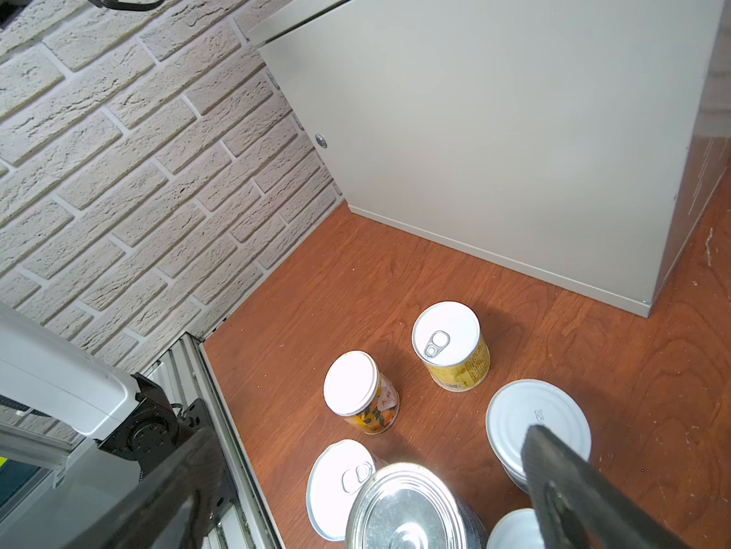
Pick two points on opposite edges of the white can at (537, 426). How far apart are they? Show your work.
Actual span ≈ 7.5 cm
Edges: (493, 450), (578, 406)
Apparent span = √((578 - 493)² + (450 - 406)²) = 96 px
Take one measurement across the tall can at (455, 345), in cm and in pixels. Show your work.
Actual span ≈ 6.9 cm
Edges: (419, 358), (482, 336)
Apparent span = √((482 - 419)² + (358 - 336)²) = 67 px
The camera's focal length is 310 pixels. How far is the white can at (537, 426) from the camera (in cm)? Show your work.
Distance = focal length · actual span / apparent span = 310 · 7.5 / 96 = 24.2 cm
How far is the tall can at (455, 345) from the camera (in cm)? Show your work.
Distance = focal length · actual span / apparent span = 310 · 6.9 / 67 = 31.9 cm
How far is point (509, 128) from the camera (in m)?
0.274
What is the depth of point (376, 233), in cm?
61.1
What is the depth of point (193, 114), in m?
0.584
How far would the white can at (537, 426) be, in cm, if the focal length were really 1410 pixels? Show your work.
Distance = focal length · actual span / apparent span = 1410 · 7.5 / 96 = 110.2 cm
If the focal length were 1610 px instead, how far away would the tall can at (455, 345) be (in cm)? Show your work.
Distance = focal length · actual span / apparent span = 1610 · 6.9 / 67 = 165.8 cm
